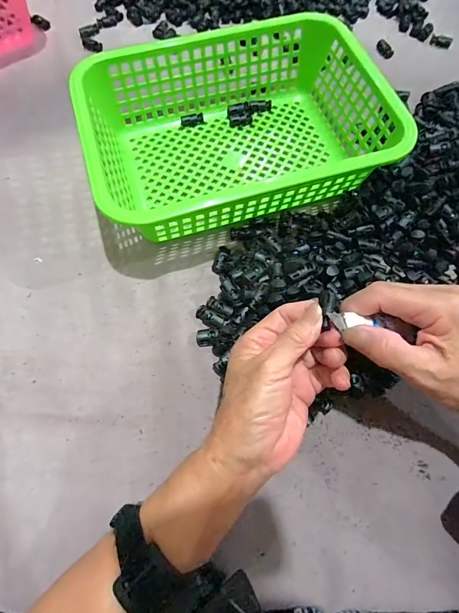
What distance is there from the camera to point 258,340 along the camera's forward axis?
26.3 centimetres

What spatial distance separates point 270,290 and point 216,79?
0.904 feet

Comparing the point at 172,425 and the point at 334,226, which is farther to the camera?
the point at 334,226

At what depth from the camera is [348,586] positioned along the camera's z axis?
0.26 m

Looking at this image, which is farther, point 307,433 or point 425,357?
point 307,433

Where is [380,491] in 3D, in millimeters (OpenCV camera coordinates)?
(121, 148, 286)

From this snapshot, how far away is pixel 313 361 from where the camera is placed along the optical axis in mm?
272

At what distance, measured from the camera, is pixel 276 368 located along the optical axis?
0.760 feet

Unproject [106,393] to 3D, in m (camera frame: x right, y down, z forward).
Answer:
(-0.109, 0.077, 0.314)

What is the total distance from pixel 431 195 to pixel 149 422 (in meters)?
0.34

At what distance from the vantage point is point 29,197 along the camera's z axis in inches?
15.24

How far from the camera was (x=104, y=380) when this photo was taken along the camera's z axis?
319mm

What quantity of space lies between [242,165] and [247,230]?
0.294 feet

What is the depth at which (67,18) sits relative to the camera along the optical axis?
1.719 feet

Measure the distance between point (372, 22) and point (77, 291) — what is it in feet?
1.87

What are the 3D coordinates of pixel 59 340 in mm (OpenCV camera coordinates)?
(-160, 32, 332)

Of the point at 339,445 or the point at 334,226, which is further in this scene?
the point at 334,226

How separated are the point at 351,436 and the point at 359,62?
0.37 metres

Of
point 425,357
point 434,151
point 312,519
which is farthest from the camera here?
point 434,151

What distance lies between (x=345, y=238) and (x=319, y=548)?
269mm

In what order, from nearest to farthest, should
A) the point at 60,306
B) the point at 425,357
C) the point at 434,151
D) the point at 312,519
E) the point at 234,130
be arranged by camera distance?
1. the point at 425,357
2. the point at 312,519
3. the point at 60,306
4. the point at 434,151
5. the point at 234,130

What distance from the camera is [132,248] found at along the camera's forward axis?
0.37 meters

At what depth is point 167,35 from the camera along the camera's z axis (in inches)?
20.05
